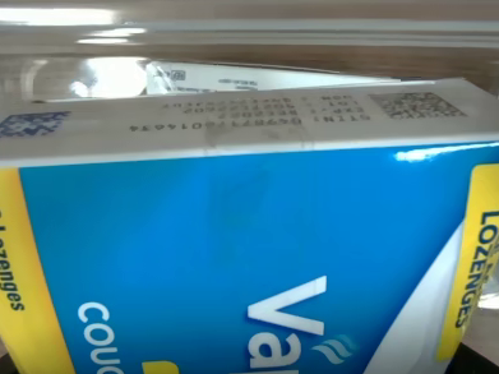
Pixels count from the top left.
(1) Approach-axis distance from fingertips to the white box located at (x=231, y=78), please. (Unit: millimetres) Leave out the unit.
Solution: 104
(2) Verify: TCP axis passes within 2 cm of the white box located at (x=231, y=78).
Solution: No
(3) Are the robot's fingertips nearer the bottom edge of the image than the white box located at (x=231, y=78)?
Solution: Yes
